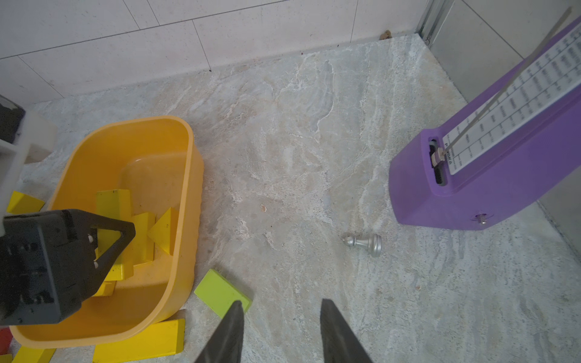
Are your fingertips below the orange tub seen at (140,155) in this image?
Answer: Yes
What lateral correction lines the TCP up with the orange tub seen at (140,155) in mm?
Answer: 229 millimetres left
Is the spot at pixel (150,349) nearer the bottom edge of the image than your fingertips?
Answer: Yes
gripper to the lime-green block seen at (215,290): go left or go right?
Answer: Left
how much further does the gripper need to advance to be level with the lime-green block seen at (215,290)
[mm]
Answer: 97 millimetres
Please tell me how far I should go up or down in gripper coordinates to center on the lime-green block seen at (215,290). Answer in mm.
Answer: 108 millimetres down
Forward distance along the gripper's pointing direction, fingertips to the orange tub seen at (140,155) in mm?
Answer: 250 millimetres
